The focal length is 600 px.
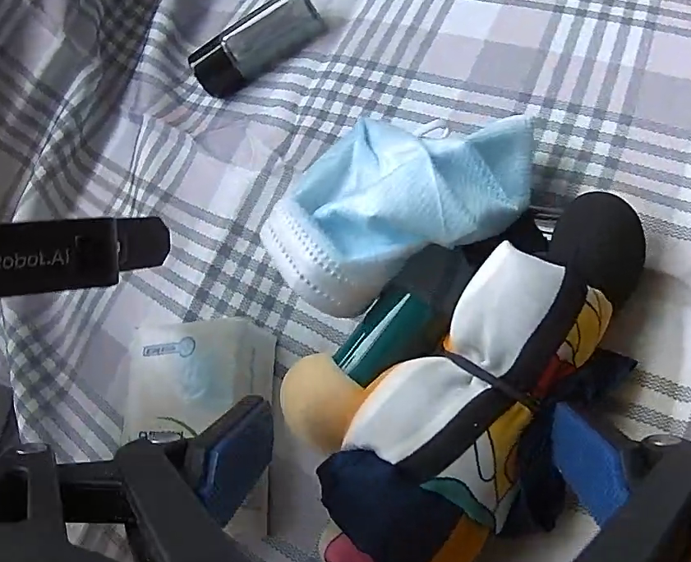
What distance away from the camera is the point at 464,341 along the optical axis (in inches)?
5.98

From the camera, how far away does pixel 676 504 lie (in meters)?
0.069

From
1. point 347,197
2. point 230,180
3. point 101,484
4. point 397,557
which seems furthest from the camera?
point 230,180

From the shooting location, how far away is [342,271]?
0.171 meters

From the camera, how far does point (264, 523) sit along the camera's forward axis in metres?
0.201

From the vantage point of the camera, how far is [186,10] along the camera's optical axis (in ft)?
1.117

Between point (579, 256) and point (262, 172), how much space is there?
0.150m

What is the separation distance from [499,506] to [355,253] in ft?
0.258

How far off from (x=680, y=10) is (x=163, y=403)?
0.857 feet

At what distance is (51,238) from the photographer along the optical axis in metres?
0.148

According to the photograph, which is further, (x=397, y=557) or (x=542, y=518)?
(x=542, y=518)

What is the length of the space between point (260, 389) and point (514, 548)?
3.94 inches

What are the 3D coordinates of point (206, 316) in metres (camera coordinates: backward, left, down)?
(-0.249, 0.057, 0.015)

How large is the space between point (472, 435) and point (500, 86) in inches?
6.12

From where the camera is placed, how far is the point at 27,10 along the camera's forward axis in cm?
30.5

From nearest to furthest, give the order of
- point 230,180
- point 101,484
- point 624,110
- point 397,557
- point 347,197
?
point 101,484 → point 397,557 → point 347,197 → point 624,110 → point 230,180

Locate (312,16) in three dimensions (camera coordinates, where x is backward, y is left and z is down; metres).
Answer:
(-0.286, 0.018, -0.130)

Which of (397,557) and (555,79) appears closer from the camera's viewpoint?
(397,557)

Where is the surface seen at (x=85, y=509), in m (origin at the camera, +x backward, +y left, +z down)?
(-0.087, 0.042, 0.036)

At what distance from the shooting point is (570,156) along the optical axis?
8.39 inches

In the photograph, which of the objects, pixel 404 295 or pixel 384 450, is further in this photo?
pixel 404 295

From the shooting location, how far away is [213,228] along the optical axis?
0.268 metres

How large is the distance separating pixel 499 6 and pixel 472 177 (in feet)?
0.433
